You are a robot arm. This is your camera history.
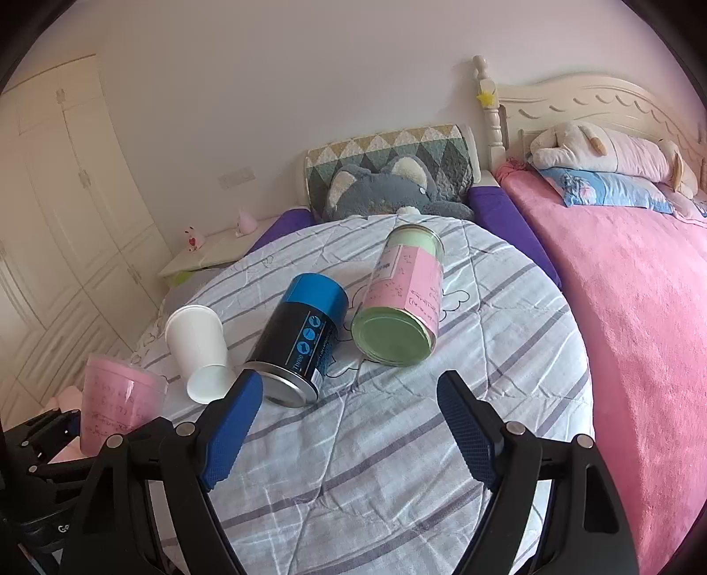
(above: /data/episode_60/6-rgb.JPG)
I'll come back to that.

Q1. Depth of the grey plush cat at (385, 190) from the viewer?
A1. roughly 87.4 cm

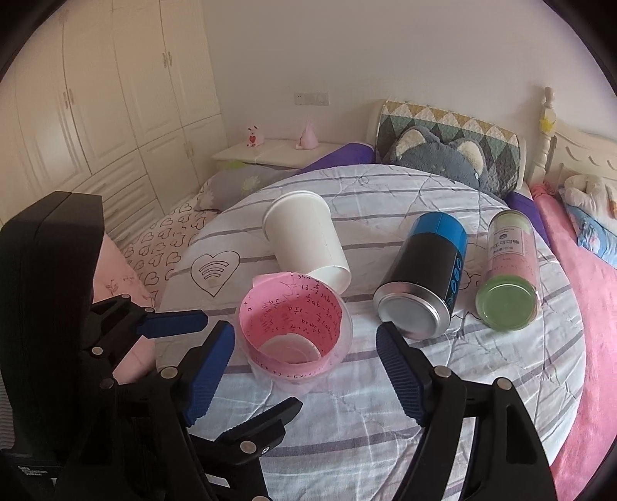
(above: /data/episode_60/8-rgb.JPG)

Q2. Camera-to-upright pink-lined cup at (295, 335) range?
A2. roughly 17.4 cm

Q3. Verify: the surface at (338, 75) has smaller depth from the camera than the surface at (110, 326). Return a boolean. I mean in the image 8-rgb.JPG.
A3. false

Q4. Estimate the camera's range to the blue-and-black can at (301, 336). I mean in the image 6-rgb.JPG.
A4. roughly 20.9 cm

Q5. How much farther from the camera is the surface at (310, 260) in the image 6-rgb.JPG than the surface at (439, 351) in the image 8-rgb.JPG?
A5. 24.5 cm

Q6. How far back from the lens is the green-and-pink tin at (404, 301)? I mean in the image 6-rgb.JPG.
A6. roughly 19.2 cm

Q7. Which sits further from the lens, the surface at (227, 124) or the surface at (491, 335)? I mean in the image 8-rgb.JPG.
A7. the surface at (227, 124)

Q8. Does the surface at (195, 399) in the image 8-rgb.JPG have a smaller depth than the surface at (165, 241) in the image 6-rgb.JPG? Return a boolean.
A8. true

